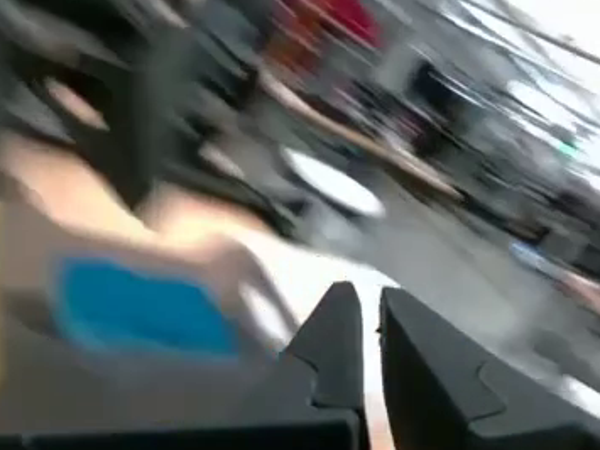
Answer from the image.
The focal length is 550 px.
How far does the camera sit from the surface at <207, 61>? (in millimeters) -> 205 millimeters
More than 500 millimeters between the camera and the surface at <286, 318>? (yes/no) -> no
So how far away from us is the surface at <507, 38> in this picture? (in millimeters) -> 4054 millimeters
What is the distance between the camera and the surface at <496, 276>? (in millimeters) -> 4222 millimeters
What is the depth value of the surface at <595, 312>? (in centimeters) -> 287.3 centimeters
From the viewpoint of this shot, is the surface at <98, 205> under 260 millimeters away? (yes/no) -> no
